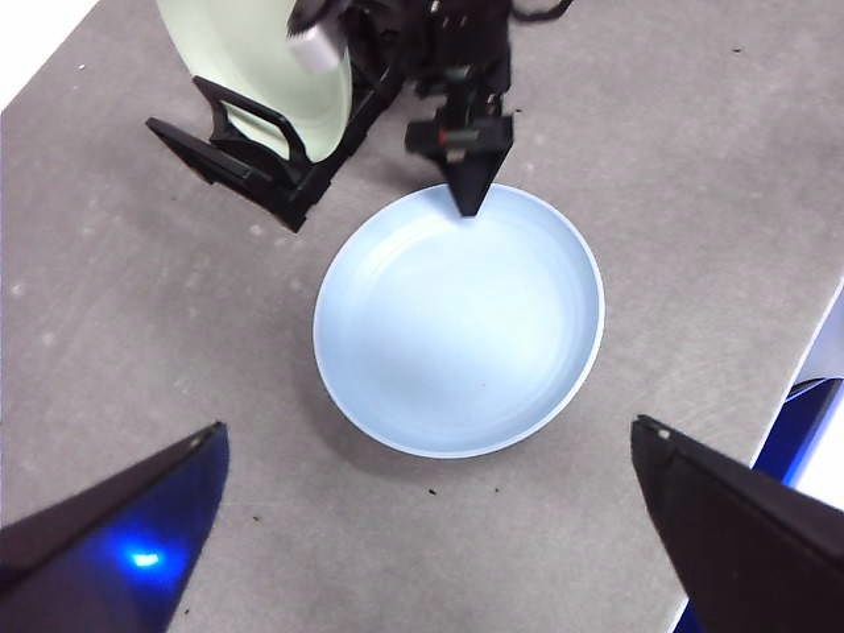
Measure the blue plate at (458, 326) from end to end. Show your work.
Actual size ~ 19.9 cm
Endpoints: (314, 321), (603, 321)
Apparent size = 603 - 314 = 289 px
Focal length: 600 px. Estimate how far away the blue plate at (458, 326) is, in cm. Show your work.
Distance from the camera = focal length * actual size / apparent size = 600 * 19.9 / 289 = 41.3 cm
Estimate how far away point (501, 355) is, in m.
0.403
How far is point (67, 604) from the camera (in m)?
0.081
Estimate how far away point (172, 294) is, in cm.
50.1
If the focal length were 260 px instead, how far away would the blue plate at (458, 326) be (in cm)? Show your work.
Distance from the camera = focal length * actual size / apparent size = 260 * 19.9 / 289 = 17.9 cm
